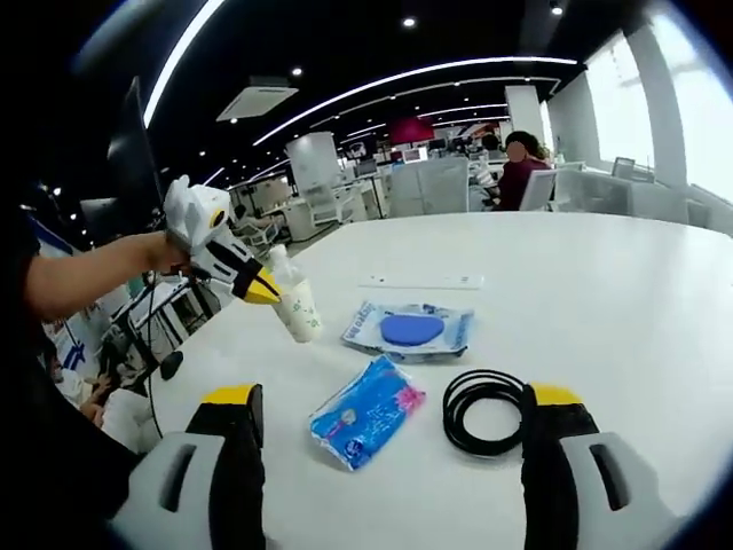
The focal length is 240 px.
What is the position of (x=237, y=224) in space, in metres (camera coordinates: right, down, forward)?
(-2.604, -0.982, 3.525)

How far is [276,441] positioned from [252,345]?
0.272 m

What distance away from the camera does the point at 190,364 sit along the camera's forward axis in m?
0.429

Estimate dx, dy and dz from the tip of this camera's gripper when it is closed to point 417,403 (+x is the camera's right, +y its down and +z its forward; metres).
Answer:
(0.026, 0.102, 0.152)

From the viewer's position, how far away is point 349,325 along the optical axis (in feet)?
1.414

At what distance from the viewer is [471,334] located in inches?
13.32

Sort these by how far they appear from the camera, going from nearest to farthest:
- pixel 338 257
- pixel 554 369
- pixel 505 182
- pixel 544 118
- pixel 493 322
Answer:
pixel 554 369
pixel 493 322
pixel 338 257
pixel 505 182
pixel 544 118

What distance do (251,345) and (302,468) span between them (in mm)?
334

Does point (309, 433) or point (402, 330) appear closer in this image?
point (309, 433)

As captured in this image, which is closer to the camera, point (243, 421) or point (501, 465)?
point (243, 421)

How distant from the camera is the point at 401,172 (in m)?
1.217

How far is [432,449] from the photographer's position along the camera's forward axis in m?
0.220

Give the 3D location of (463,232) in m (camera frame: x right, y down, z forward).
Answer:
(0.259, -0.168, 0.798)

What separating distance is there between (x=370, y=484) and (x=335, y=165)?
5482 millimetres

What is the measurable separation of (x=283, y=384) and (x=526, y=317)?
427 mm

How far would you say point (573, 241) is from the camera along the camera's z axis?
22.37 inches

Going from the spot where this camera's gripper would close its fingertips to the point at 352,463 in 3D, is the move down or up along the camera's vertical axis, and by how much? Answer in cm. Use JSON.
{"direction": "down", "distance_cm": 14.8}

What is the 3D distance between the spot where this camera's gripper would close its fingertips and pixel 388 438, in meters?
0.175

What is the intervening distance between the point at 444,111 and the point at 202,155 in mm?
5878

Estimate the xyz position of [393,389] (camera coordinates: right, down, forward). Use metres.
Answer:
(0.007, 0.135, 0.282)

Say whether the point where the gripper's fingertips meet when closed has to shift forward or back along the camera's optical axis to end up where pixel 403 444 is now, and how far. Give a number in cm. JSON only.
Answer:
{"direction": "forward", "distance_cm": 10.6}

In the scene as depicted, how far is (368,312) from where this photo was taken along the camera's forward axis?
458 mm

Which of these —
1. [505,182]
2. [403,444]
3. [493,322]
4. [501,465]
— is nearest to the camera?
[501,465]

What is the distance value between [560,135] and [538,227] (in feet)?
17.609

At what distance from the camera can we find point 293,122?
3932 mm

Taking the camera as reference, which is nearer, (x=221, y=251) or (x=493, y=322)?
(x=221, y=251)

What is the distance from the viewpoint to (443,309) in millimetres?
434
